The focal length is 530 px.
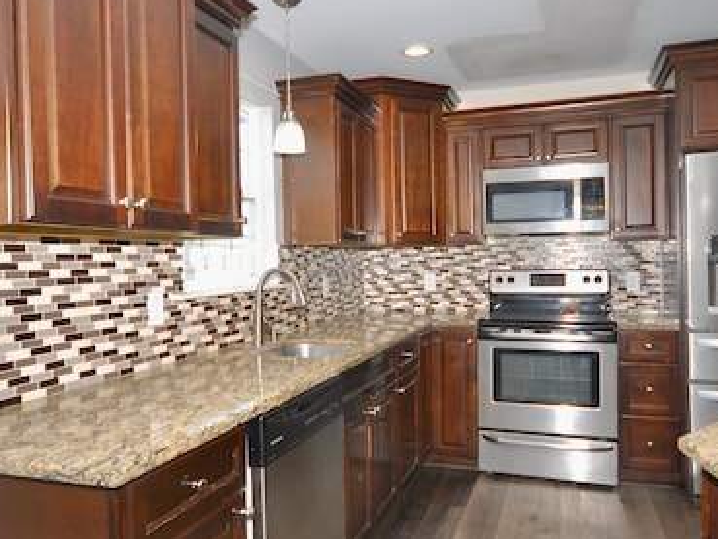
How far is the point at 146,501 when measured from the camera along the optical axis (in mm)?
1191

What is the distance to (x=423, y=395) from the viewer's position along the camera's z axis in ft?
10.5

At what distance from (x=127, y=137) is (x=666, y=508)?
3.00 m

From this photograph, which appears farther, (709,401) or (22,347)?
(709,401)

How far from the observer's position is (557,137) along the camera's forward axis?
3.27 meters

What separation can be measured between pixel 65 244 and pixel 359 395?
1.22m

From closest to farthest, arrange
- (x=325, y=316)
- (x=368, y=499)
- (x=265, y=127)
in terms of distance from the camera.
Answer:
(x=368, y=499) < (x=265, y=127) < (x=325, y=316)

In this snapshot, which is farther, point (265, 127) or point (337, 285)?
point (337, 285)

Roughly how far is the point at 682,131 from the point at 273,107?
2259 millimetres

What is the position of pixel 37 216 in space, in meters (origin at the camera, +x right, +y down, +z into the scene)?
(-0.69, -0.12, 1.21)

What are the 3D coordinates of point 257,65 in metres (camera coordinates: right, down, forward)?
(-0.50, -1.04, 2.69)

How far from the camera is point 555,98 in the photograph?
11.8ft

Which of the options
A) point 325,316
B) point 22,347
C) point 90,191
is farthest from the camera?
point 325,316

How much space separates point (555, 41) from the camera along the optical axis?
2.74 m

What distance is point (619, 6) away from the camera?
2.30 metres

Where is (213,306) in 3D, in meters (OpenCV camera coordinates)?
(-0.63, 0.16, 2.38)

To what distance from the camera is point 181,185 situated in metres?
1.66

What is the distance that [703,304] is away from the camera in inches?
104

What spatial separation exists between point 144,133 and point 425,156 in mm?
2231

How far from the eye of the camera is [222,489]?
1.43 m

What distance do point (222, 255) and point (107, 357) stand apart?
32.0 inches

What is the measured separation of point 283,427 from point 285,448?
0.06m

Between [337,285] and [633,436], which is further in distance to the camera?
[337,285]
